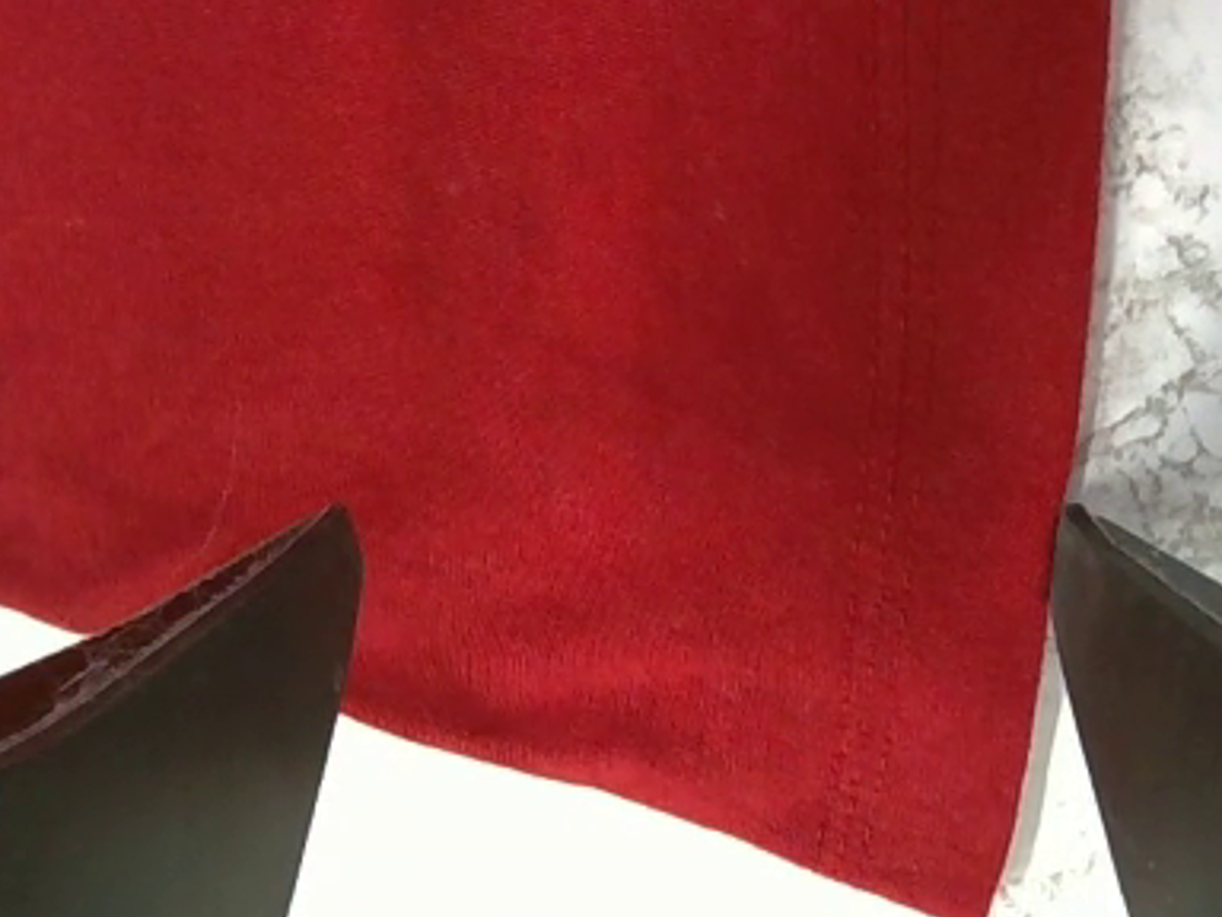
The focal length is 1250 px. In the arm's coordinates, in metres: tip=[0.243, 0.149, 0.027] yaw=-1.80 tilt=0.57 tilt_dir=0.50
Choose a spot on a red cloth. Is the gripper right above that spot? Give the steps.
Red cloth: at (478, 78)
Where the gripper would land: (756, 476)
Offset right in the image ≈ -0.036 m
Offset up in the image ≈ 0.050 m
Image right, in the arm's axes = (cos(yaw), sin(yaw)) = (cos(-1.80), sin(-1.80)) = (-0.227, -0.974)
Image up, in the arm's axes = (-sin(yaw), cos(yaw)) = (0.974, -0.227)
Move = offset right × image right + offset up × image up = -0.036 × (-0.227, -0.974) + 0.050 × (0.974, -0.227) = (0.057, 0.024) m
Goal = tip + move = (0.243, 0.149) + (0.057, 0.024) = (0.300, 0.173) m
Distance to move = √(0.057² + 0.024²) = 0.062 m
Lined up (within 0.02 m)? 0.062 ≥ 0.02, so no
